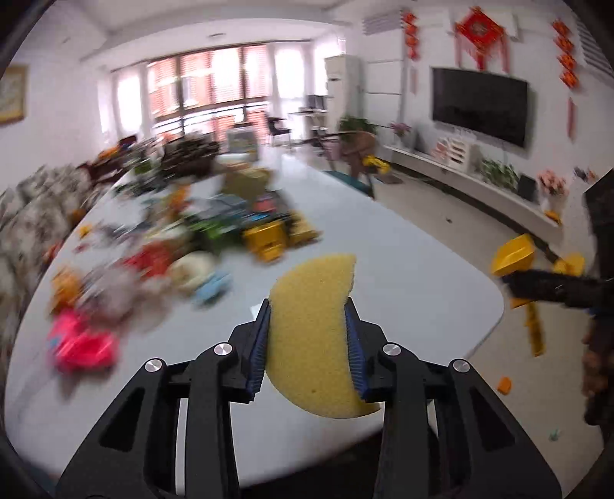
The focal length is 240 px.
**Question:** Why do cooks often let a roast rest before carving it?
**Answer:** Resting helps the meat hold on to more of its juices when it is cut.

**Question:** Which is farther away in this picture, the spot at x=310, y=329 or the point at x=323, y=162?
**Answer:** the point at x=323, y=162

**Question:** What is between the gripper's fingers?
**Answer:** A rounded yellow object with a flat-cut top edge

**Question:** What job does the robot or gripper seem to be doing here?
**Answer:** Picking up and moving tabletop items

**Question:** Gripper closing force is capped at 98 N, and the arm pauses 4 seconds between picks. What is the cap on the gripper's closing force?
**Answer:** The gripper's closing force is capped at 98 N.

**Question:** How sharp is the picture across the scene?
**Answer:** The gripper in front is fairly sharp, but the table and the items on it are blurry.

